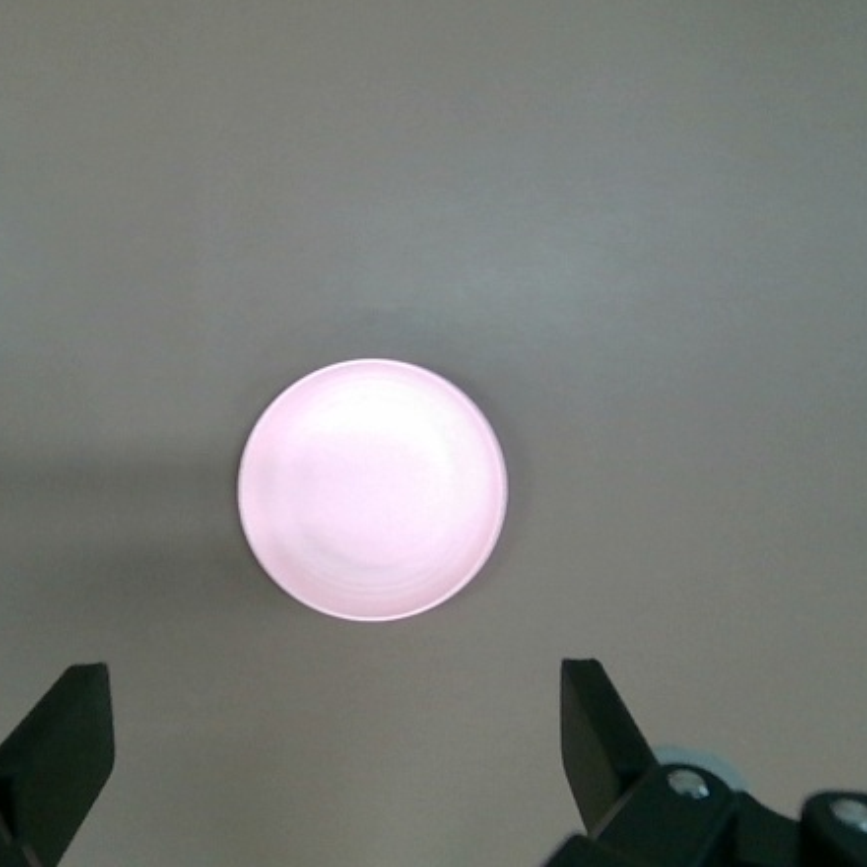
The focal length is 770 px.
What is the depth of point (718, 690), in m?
0.60
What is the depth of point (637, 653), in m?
0.60
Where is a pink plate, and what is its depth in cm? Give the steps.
Location: (371, 477)
Opposite edges: (239, 489), (505, 489)
Size in the image = 505 - 239 = 266 px
Real size: about 19.7 cm
Depth = focal length * real size / size in the image = 770 * 19.7 / 266 = 57.0 cm
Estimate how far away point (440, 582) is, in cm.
57.2
